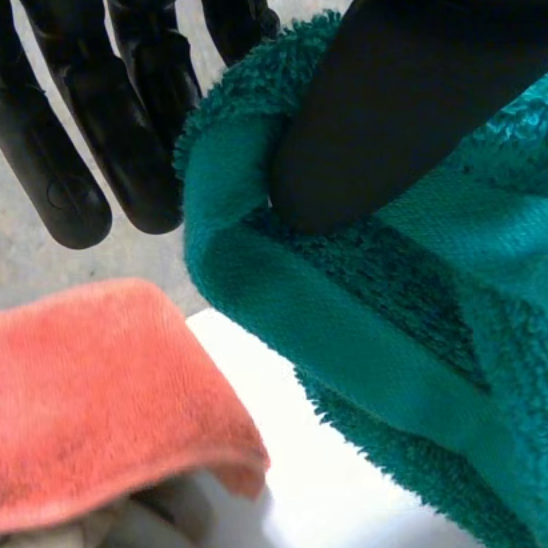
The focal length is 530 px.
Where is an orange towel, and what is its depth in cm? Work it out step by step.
Position in the image: (8, 420)
Opposite edges: (1, 312), (32, 527)
Span in pixels = √((32 − 1)² + (527 − 312)²) = 217 px
True span ≈ 10.5 cm
Distance = focal length × true span ÷ span in pixels = 530 × 10.5 ÷ 217 = 25.6 cm
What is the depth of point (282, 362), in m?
0.450
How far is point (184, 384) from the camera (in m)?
0.248
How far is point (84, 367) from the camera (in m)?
0.262
